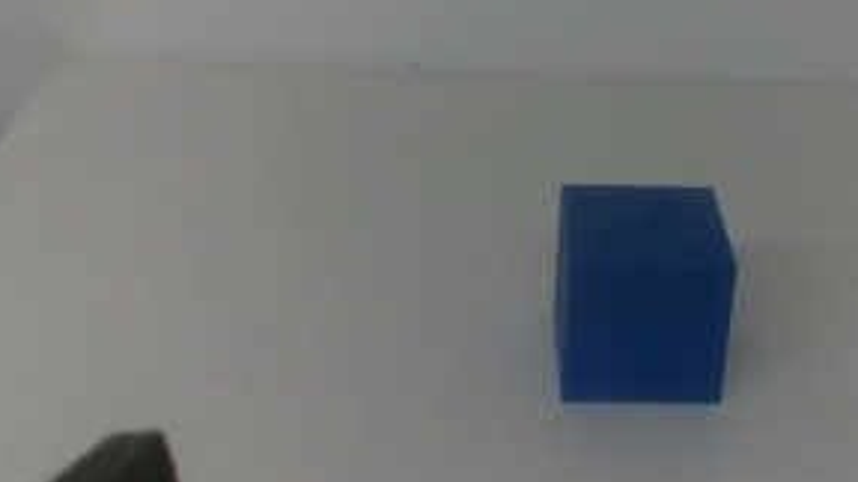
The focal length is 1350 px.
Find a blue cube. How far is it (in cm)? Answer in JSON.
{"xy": [644, 257], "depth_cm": 39.0}
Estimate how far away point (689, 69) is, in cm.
63.3
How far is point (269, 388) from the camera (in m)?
0.412
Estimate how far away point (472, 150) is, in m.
0.564
